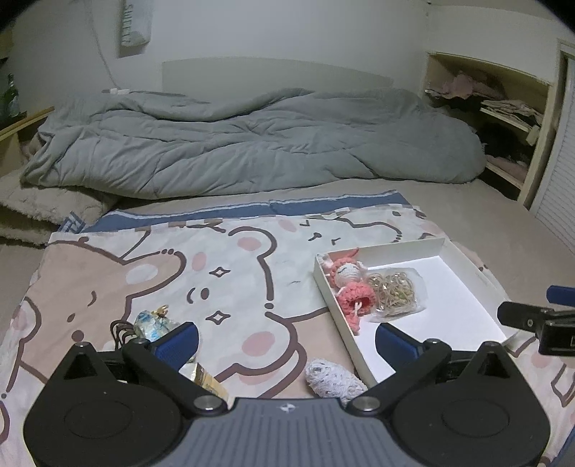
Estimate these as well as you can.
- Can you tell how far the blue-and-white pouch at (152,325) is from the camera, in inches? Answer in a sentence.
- The camera sees the blue-and-white pouch at (152,325) at a depth of 11.2 in.
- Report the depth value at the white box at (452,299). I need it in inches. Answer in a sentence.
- In this image, the depth of the white box at (452,299) is roughly 17.2 in.
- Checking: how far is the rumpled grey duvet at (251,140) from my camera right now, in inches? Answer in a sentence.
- The camera is separated from the rumpled grey duvet at (251,140) by 31.7 in.
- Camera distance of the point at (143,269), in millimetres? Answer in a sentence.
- In this image, the depth of the point at (143,269) is roughly 454 mm.
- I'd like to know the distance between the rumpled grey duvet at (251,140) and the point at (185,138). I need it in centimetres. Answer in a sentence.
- Going straight from the rumpled grey duvet at (251,140) to the point at (185,138) covers 21.4 cm.
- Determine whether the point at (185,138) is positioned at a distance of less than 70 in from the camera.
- yes
